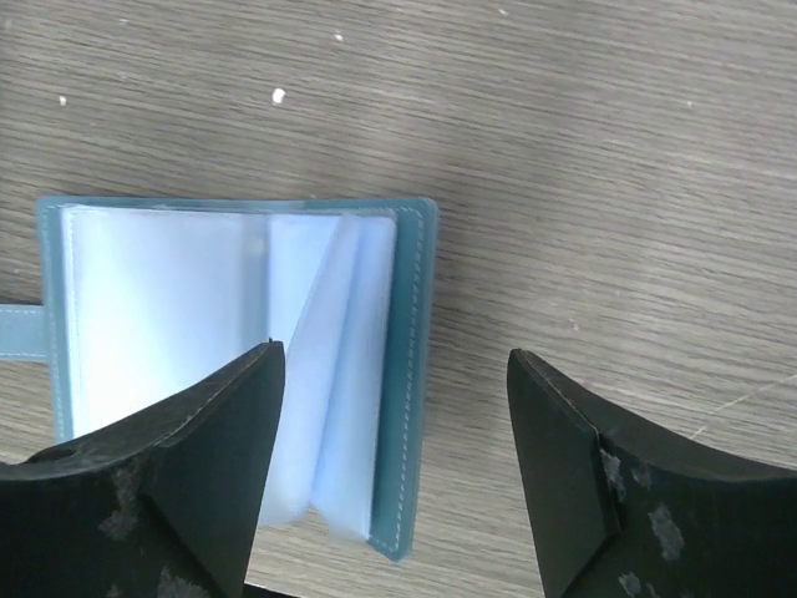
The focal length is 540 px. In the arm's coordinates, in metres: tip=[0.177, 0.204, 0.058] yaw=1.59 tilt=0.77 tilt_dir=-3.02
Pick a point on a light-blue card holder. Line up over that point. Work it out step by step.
Light-blue card holder: pixel (183, 279)
Where the gripper would land: (404, 336)
Gap right in the image ~ -0.078 m
Gap up in the image ~ 0.019 m
Image right, in the arm's axes = (cos(yaw), sin(yaw)) = (cos(1.59), sin(1.59)) = (-0.019, 1.000)
Image up, in the arm's axes = (-sin(yaw), cos(yaw)) = (-1.000, -0.019)
Move = gap right * image right + gap up * image up = -0.078 * (-0.019, 1.000) + 0.019 * (-1.000, -0.019) = (-0.018, -0.078) m
Goal = tip + move = (0.177, 0.204) + (-0.018, -0.078) = (0.159, 0.126) m
Length of the move = sqrt((-0.018)**2 + (-0.078)**2) = 0.080 m
Lined up to begin with (within 0.02 m)? 0.080 >= 0.02, so no
